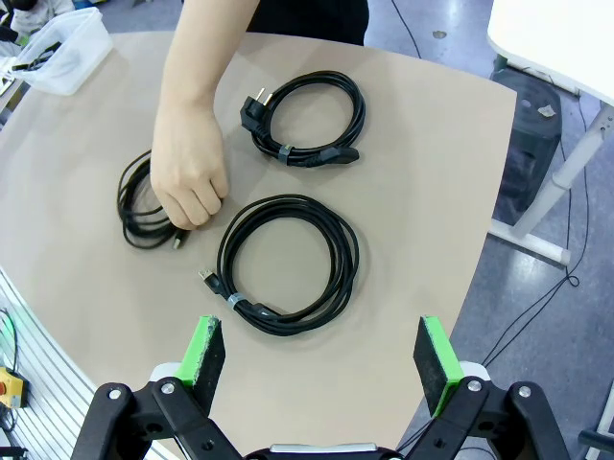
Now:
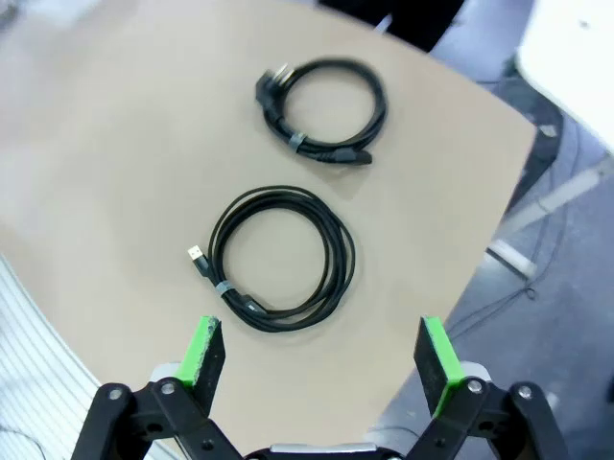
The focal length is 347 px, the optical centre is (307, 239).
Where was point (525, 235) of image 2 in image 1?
[552, 224]
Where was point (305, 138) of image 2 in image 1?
[292, 149]
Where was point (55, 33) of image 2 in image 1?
[59, 106]
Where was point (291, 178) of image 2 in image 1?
[287, 187]
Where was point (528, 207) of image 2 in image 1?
[544, 189]
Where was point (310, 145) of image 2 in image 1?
[297, 153]
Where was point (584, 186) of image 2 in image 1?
[592, 149]
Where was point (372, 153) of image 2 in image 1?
[359, 149]
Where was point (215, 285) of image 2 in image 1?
[226, 298]
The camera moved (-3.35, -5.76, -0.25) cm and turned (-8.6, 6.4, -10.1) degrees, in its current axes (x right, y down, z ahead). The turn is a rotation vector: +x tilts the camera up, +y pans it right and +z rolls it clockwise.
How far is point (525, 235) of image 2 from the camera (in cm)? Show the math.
Match in image 1: (552, 224)
Lens distortion: too large to triangulate
Depth by eye ≈ 120.6 cm
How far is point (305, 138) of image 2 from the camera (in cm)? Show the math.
Match in image 1: (292, 149)
Lens distortion: small
Corrected for the turn = (292, 149) rotated by (8.6, -6.4, 10.1) degrees = (273, 85)
Disparity in y = 85 - 138 = -53 px
Pixels from centre = 85 - 239 = -154 px
Depth = (focal length · move down - pixels from centre · move ahead) / disparity = (347 · (-5.76) - (-154) · (-0.25)) / (-53) = (-1998.72 - 38.5) / (-53) = -2037.22 / (-53) = 38.4 cm
